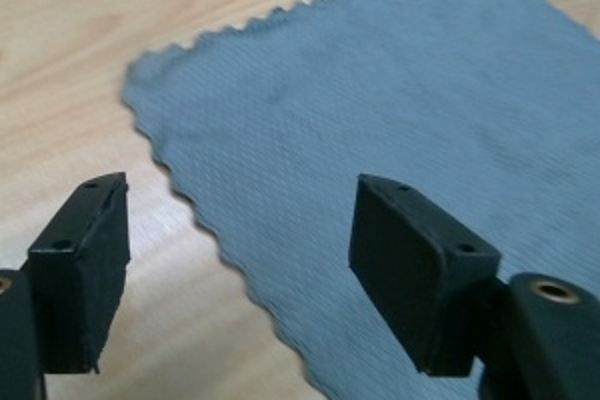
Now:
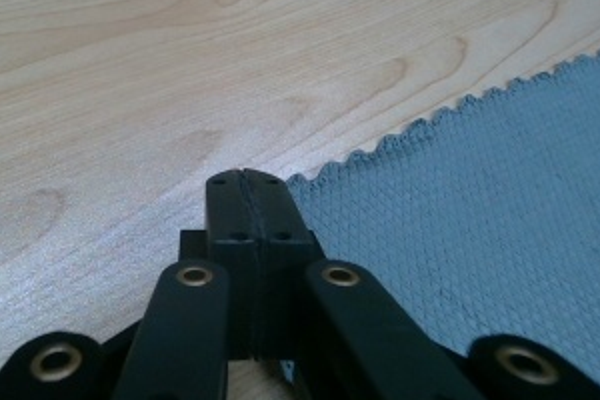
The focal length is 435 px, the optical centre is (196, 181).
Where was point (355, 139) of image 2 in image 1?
[228, 20]
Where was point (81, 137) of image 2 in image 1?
[13, 17]
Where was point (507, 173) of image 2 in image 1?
[344, 43]
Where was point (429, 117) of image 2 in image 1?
[287, 7]
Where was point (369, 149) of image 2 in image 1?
[237, 25]
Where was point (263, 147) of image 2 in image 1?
[155, 25]
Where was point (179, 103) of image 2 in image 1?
out of view
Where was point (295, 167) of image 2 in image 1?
[179, 37]
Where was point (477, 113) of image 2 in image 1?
[325, 6]
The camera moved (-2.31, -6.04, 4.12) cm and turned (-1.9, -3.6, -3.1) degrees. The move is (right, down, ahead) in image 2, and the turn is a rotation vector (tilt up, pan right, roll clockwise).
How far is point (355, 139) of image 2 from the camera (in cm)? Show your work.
Match in image 1: (228, 20)
Lens distortion: small
With the camera's turn undone = (228, 20) rotated by (1.9, 3.6, 3.1) degrees = (265, 5)
Shift in y = 5 − 139 = -134 px
Pixels from centre = 5 − 181 = -176 px
Depth = (focal length × move down − pixels from centre × move ahead) ÷ shift = (435 × (-6.04) − (-176) × 4.12) ÷ (-134) = (-2627.4 − (-725.12)) ÷ (-134) = -1902.28 ÷ (-134) = 14.2 cm
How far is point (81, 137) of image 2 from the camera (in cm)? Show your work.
Match in image 1: (13, 17)
Lens distortion: small
With the camera's turn undone = (13, 17) rotated by (1.9, 3.6, 3.1) degrees = (52, -4)
Shift in y = -4 − 137 = -141 px
Pixels from centre = -4 − 181 = -185 px
Depth = (focal length × move down − pixels from centre × move ahead) ÷ shift = (435 × (-6.04) − (-185) × 4.12) ÷ (-141) = (-2627.4 − (-762.2)) ÷ (-141) = -1865.2 ÷ (-141) = 13.2 cm
